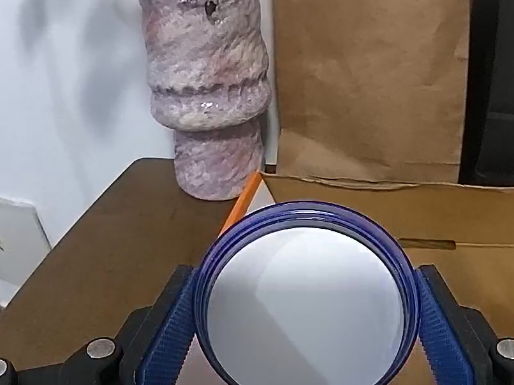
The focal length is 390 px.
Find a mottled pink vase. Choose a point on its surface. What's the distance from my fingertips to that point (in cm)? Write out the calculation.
Where the fingertips would meet: pixel (304, 269), depth ~ 13.1 cm
Mottled pink vase: pixel (203, 32), depth ~ 32.6 cm
Forward = object depth - fingertip depth = 32.6 - 13.1 = 19.5 cm
Right of the fingertips ~ -9.0 cm
Down from the fingertips ~ -15.4 cm
Total distance = sqrt(forward**2 + right**2 + down**2) = sqrt(19.5**2 + (-9.0)**2 + (-15.4)**2) = 26.4 cm
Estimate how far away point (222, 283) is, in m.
0.11
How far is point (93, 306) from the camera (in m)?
0.29
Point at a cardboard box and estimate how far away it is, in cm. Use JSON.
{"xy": [486, 239], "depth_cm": 34.8}
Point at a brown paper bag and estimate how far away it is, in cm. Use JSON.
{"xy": [369, 27], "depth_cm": 35.9}
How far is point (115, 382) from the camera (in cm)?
6.1
